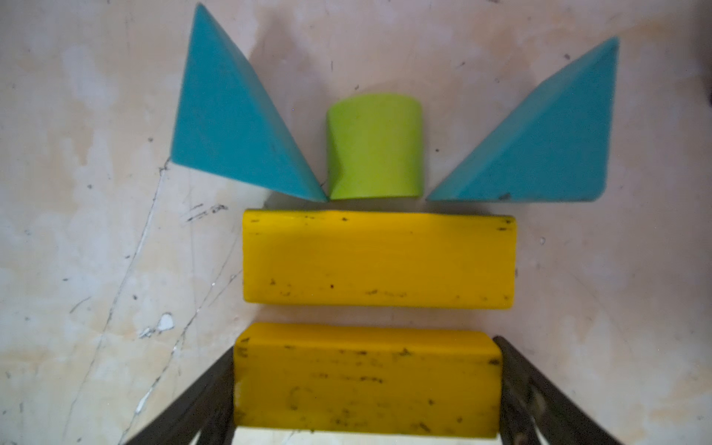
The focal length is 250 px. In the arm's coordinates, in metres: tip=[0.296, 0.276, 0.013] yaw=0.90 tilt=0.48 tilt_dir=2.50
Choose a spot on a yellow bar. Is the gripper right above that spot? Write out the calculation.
Yellow bar: at (377, 261)
Going straight down, the gripper lands at: (359, 361)
Error right in the picture ≈ 0.006 m
Error up in the picture ≈ 0.037 m
Picture right, in the arm's axes = (cos(yaw), sin(yaw)) = (cos(0.90), sin(0.90)) = (0.622, 0.783)
Picture up, in the arm's axes = (-sin(yaw), cos(yaw)) = (-0.783, 0.622)
Move = error right × picture right + error up × picture up = 0.006 × (0.622, 0.783) + 0.037 × (-0.783, 0.622) = (-0.025, 0.028) m
New position = tip + move = (0.296, 0.276) + (-0.025, 0.028) = (0.271, 0.304) m
Length of the move = √((-0.025)² + 0.028²) = 0.038 m
Lined up (within 0.02 m)? 0.038 ≥ 0.02, so no
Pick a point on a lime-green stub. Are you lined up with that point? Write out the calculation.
Lime-green stub: at (373, 147)
Going straight down, the gripper lands at: (359, 361)
Error right in the picture ≈ 0.005 m
Error up in the picture ≈ 0.071 m
Picture right, in the arm's axes = (cos(yaw), sin(yaw)) = (cos(0.90), sin(0.90)) = (0.622, 0.783)
Picture up, in the arm's axes = (-sin(yaw), cos(yaw)) = (-0.783, 0.622)
Move = error right × picture right + error up × picture up = 0.005 × (0.622, 0.783) + 0.071 × (-0.783, 0.622) = (-0.052, 0.048) m
New position = tip + move = (0.296, 0.276) + (-0.052, 0.048) = (0.244, 0.324) m
Length of the move = √((-0.052)² + 0.048²) = 0.071 m
Lined up (within 0.02 m)? 0.071 ≥ 0.02, so no
